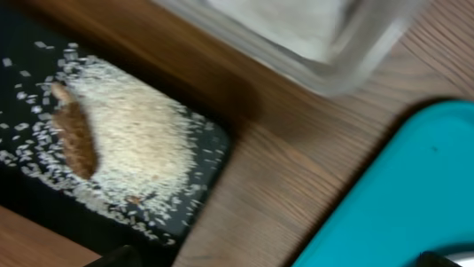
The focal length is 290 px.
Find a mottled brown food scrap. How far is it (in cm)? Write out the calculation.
Pixel: (70, 123)
Opposite edges: (56, 83), (89, 178)
Apparent size = sqrt((89 - 56)**2 + (178 - 83)**2) = 101 px
Actual size ~ 9.3 cm
Distance from the camera = focal length * actual size / apparent size = 290 * 9.3 / 101 = 26.7 cm
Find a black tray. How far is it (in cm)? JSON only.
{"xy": [44, 205], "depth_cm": 30.3}
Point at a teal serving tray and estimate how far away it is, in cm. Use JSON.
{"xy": [456, 193], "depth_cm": 27.0}
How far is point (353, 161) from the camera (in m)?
0.272
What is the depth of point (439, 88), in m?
0.242
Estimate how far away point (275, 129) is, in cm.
26.8
